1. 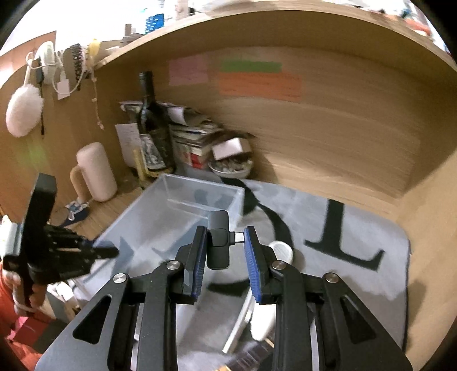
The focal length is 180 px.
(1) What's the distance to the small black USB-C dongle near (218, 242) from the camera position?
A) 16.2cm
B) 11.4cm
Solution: B)
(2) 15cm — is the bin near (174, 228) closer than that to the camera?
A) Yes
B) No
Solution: B)
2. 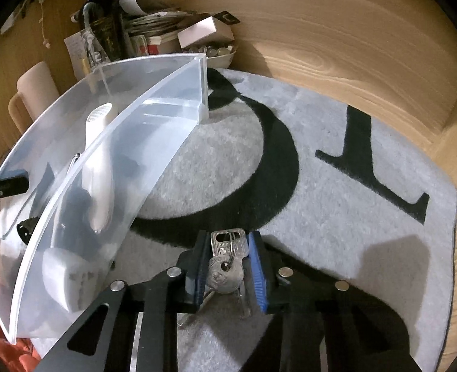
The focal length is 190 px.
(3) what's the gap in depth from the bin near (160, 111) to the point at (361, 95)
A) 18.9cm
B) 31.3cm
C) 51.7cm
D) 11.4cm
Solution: D)
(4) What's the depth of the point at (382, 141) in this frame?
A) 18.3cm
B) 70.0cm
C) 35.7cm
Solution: A)
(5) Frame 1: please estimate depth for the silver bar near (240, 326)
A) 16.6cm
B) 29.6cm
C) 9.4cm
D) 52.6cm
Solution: A)
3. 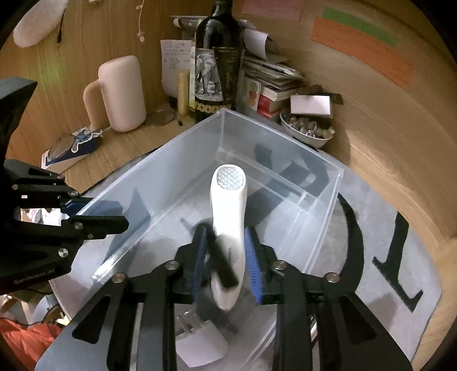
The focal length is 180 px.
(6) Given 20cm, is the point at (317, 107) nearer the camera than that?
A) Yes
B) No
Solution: B)
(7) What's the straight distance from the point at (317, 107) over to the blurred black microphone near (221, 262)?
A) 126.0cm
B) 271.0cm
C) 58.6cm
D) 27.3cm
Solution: D)
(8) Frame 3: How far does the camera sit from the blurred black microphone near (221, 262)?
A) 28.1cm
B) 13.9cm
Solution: B)
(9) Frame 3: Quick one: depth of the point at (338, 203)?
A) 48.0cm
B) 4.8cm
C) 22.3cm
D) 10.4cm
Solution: C)
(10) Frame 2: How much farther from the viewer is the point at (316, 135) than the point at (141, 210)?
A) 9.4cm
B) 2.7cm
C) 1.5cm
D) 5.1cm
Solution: D)
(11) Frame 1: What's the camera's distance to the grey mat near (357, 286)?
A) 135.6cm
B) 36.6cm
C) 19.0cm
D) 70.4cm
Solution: C)
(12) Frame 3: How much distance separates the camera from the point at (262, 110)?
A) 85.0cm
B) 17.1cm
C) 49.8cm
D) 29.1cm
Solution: D)
